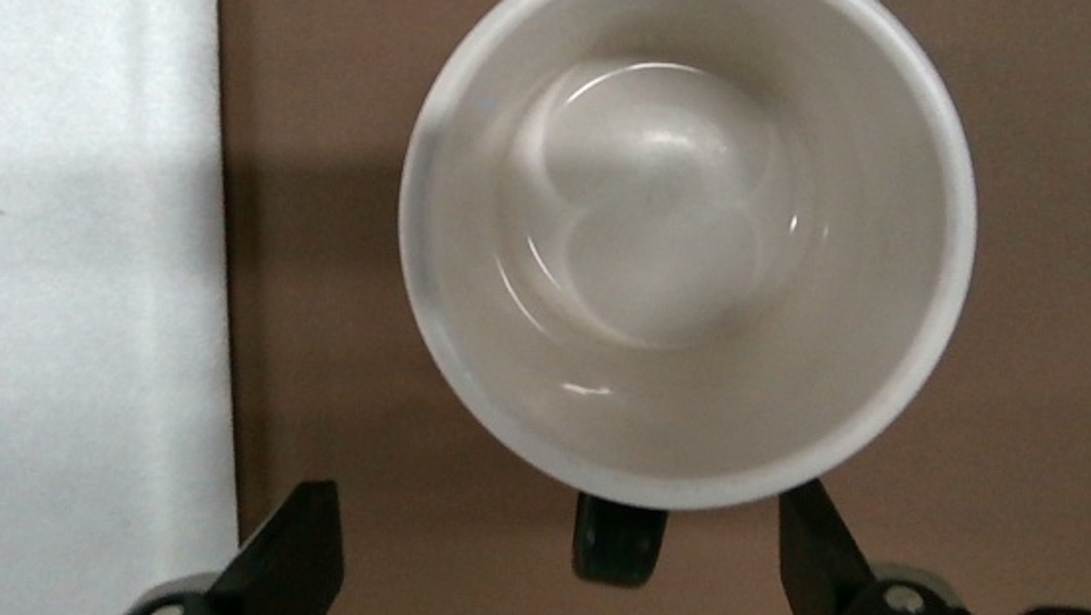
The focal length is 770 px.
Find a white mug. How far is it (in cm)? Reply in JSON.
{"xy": [688, 190], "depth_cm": 20.7}
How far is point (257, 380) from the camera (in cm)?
22.0
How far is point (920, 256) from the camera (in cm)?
14.6
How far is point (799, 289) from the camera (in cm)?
19.9
